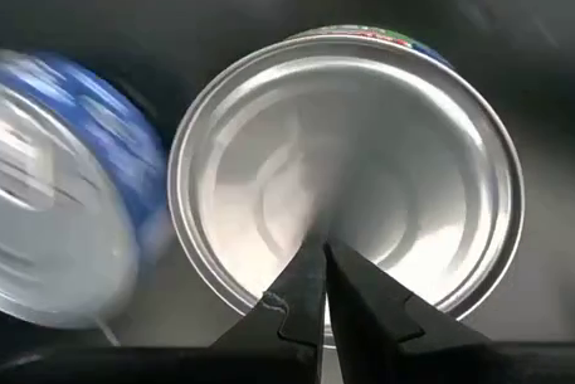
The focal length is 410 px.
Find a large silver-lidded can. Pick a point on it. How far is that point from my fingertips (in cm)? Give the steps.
Where the fingertips would meet: at (333, 263), depth ~ 10.9 cm
Large silver-lidded can: at (342, 142), depth ~ 10.3 cm
Ahead = object depth - fingertip depth = 10.3 - 10.9 = -0.6 cm
Right of the fingertips ~ 0.2 cm
Down from the fingertips ~ -3.1 cm
Distance = sqrt(ahead**2 + right**2 + down**2) = sqrt((-0.6)**2 + 0.2**2 + (-3.1)**2) = 3.2 cm
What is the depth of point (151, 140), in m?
0.12
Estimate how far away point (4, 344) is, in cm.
17.3
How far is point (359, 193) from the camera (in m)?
0.11
